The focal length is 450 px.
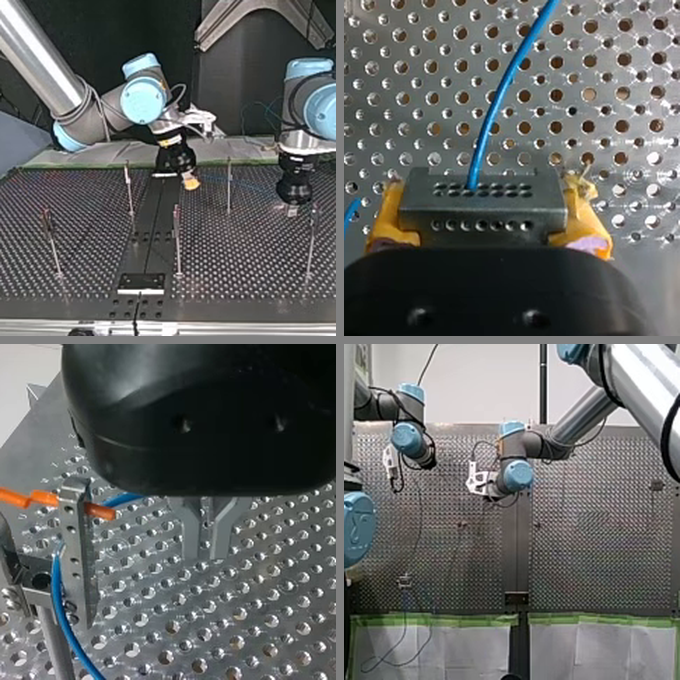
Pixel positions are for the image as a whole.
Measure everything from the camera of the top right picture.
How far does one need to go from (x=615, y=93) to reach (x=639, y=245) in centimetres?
9.8

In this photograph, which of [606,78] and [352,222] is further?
[352,222]

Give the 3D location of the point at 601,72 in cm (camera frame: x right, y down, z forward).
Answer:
(5.5, -5.9, 28.4)

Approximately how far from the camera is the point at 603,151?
291 millimetres

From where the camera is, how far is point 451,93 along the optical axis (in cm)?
29.4

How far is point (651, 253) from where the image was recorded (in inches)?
11.72

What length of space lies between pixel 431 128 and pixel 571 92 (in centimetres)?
9.3

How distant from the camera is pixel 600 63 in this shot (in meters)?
0.284

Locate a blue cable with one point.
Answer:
(502, 92)

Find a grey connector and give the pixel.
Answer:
[481,192]

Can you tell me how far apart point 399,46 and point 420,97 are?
0.036 meters

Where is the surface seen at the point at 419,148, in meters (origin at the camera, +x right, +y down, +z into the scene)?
(-0.062, -0.013, 0.301)

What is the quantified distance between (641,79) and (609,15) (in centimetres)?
4.3

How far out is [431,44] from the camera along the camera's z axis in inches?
11.44

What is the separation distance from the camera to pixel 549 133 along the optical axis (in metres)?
0.292

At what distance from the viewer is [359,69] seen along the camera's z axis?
0.297m

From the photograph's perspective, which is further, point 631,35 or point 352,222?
point 352,222

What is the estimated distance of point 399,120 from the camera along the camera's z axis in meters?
0.300
